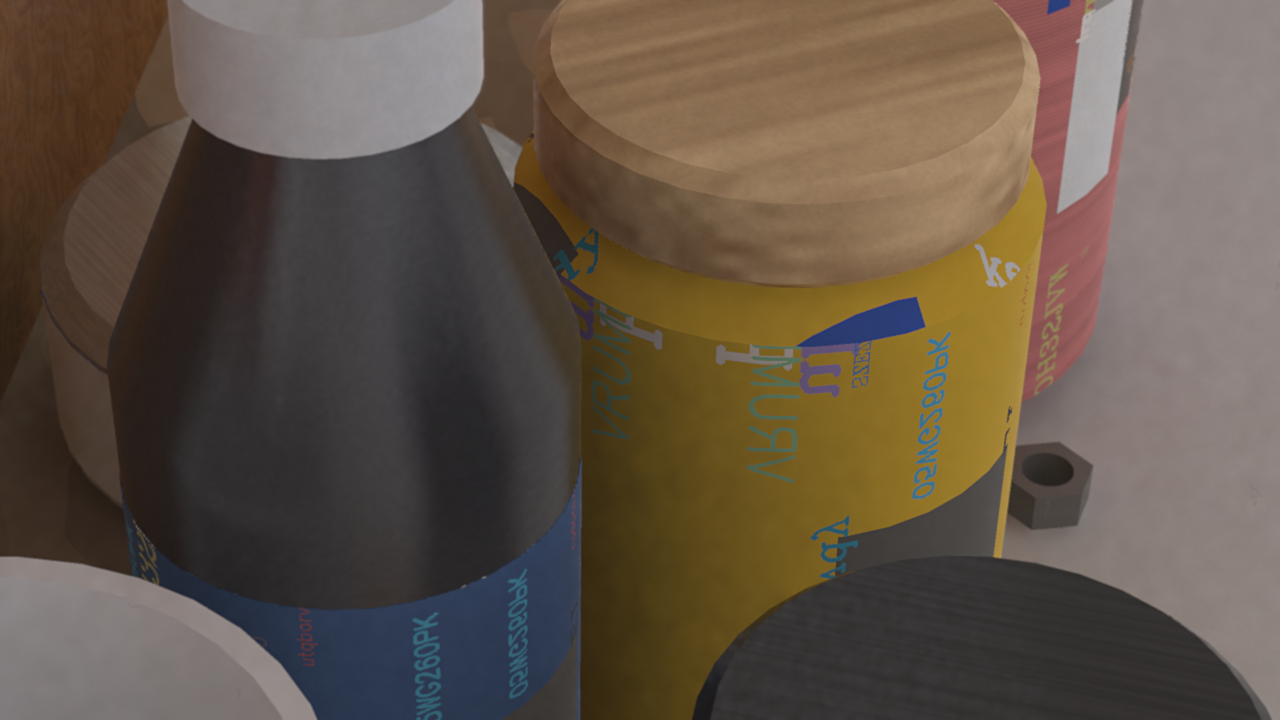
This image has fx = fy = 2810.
In this picture, how far from the camera is the nut at pixel (1048, 486)?
About 445 mm.
In this picture, how far from the camera is the jar at pixel (780, 303)?
About 323 mm.
In this picture, how far from the camera is the spot at pixel (579, 474)?
About 303 mm.
In this picture, how far from the camera is the spot at pixel (210, 333)?
About 274 mm.
